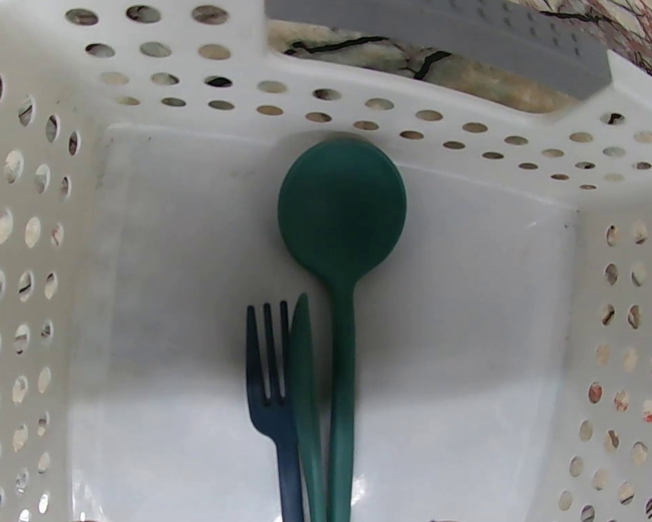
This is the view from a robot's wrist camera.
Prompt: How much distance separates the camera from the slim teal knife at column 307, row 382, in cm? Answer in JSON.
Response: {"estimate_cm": 14.5}

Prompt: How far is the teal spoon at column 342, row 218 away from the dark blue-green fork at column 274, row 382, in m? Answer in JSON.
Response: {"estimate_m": 0.057}

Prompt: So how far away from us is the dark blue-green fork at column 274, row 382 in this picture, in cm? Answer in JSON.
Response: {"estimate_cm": 14.6}

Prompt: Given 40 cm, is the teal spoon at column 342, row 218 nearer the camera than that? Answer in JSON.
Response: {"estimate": true}

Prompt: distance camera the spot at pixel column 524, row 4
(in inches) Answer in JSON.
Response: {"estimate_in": 7.0}

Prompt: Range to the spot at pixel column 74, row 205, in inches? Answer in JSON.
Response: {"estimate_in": 5.2}

